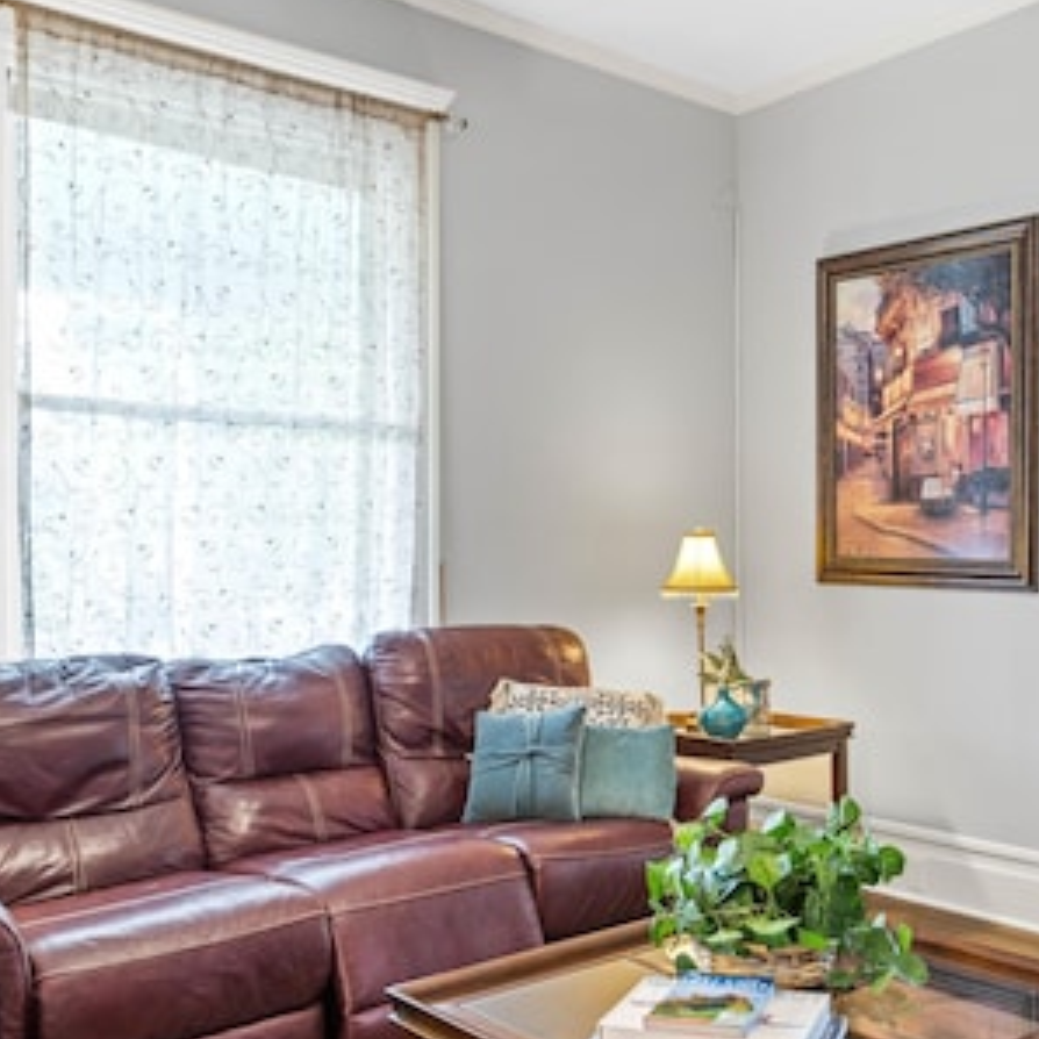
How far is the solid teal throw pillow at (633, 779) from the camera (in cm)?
347.9
